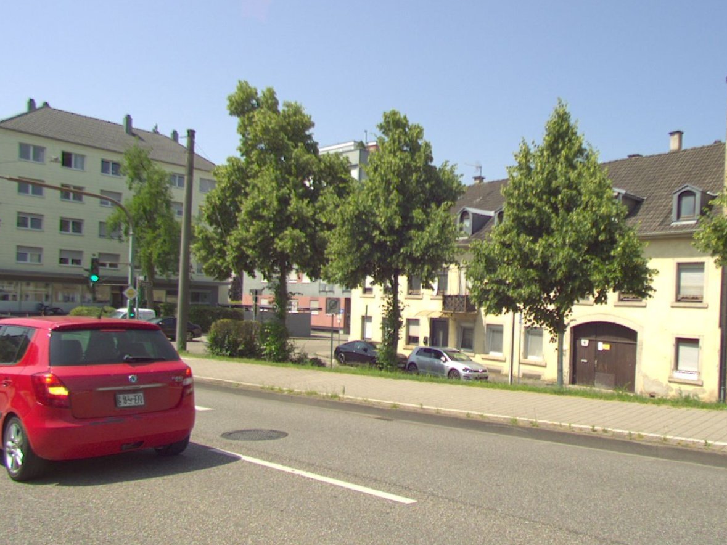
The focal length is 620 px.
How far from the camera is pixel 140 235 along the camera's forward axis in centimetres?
5495

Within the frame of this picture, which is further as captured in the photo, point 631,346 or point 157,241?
point 157,241

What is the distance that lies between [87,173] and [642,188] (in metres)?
49.0

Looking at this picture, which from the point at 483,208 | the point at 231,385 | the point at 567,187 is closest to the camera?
the point at 231,385

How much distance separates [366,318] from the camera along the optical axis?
126ft

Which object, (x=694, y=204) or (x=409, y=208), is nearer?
(x=409, y=208)

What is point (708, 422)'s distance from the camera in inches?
332

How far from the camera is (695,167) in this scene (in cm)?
2728

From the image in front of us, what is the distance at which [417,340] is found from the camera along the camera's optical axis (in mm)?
34850

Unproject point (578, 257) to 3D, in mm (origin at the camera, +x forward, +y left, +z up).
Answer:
(14006, -5003, 343)

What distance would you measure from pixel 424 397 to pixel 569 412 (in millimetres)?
2885

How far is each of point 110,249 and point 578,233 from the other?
5390 centimetres

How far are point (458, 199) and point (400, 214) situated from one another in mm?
2743

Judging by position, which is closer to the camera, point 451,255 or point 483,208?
point 451,255

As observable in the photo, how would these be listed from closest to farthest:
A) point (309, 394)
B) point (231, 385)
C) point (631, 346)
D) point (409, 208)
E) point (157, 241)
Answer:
point (231, 385) < point (309, 394) < point (409, 208) < point (631, 346) < point (157, 241)

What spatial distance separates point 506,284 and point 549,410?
21.5 ft

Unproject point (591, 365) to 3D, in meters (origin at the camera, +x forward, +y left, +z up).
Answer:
(26.33, -10.07, -4.00)

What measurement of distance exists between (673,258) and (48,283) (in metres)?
51.6

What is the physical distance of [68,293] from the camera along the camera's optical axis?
59673 mm

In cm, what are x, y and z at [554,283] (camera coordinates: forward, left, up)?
(1509, -480, -27)

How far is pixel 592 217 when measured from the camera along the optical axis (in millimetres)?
14524

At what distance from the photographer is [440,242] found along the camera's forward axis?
65.5 ft

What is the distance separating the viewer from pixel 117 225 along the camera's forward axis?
5243 cm
